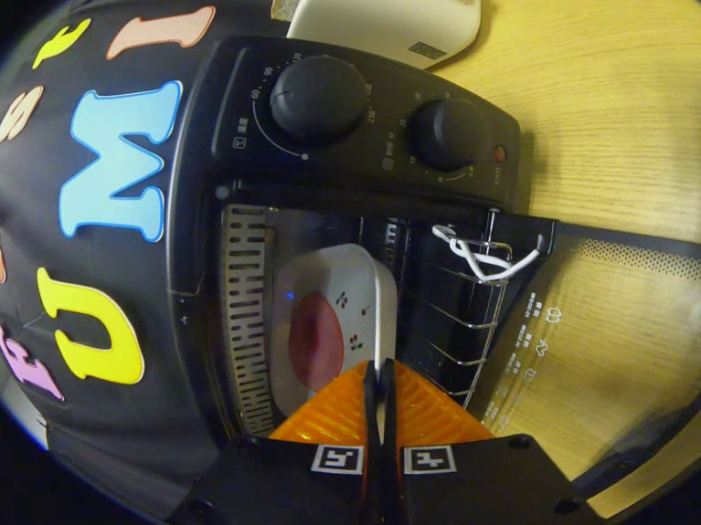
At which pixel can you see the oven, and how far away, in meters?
(343, 183), 0.111 meters

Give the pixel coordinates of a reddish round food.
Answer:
(317, 340)

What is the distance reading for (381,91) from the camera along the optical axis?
3.96 inches

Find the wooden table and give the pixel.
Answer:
(635, 110)

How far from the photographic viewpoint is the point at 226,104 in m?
0.084

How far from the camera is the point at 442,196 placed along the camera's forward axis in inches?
5.01

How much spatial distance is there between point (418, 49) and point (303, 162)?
0.633 ft

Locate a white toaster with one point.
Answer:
[388, 5]

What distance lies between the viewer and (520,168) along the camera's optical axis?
0.153 meters

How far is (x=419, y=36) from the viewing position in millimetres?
159

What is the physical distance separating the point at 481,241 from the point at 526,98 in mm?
121

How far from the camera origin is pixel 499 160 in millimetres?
132

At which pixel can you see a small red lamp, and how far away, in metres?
(499, 153), 0.131 metres

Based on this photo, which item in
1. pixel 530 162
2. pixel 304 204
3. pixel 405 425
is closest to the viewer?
pixel 405 425

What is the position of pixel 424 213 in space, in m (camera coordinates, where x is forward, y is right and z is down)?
(0.132, 0.034, -0.026)

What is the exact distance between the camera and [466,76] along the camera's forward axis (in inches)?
7.26

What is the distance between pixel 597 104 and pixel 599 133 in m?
0.022

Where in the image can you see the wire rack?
(466, 320)

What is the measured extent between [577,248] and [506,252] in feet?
0.138

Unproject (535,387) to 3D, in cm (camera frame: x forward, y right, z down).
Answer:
(13.6, 10.7, 9.0)

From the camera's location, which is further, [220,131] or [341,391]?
[341,391]

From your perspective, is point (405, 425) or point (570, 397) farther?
point (570, 397)

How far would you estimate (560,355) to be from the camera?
12.4cm
